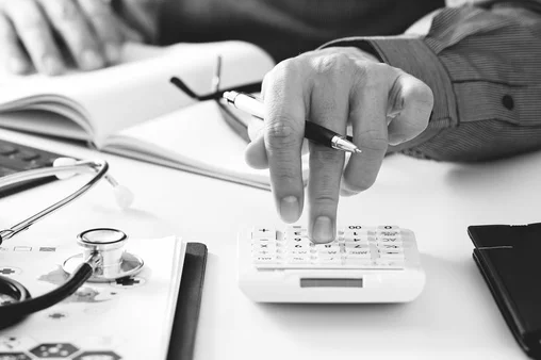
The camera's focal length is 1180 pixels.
How wide does the silver pen measure? I need it in millimeters. Leave out the unit.
9
I need the width of the shirt cuff at pixel (419, 68). I need it in millimeters. Leave out the unit.
76
Give your best guess for how wide the stethoscope chest piece is. I need it in millimeters. Leave out the unit.
44
